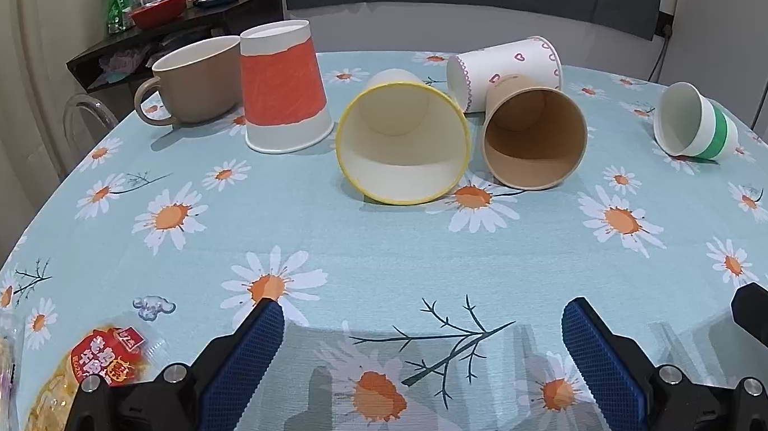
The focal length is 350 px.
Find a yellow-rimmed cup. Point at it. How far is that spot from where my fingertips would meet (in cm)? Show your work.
Where the fingertips would meet: at (420, 295), depth ≈ 13.1 cm
Yellow-rimmed cup: at (403, 145), depth ≈ 20.4 cm
Forward = object depth - fingertip depth = 20.4 - 13.1 = 7.3 cm
Right of the fingertips ≈ -1.0 cm
Down from the fingertips ≈ -7.0 cm
Distance = √(forward² + right² + down²) = √(7.3² + (-1.0)² + (-7.0)²) = 10.2 cm
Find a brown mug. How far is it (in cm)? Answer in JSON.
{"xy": [194, 80], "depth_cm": 24.8}
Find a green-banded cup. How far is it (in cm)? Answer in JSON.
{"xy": [695, 122], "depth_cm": 25.7}
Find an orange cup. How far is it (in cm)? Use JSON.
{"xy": [284, 94], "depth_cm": 22.7}
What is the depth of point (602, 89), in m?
0.408
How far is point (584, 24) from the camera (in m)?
0.873
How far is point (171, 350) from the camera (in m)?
0.122
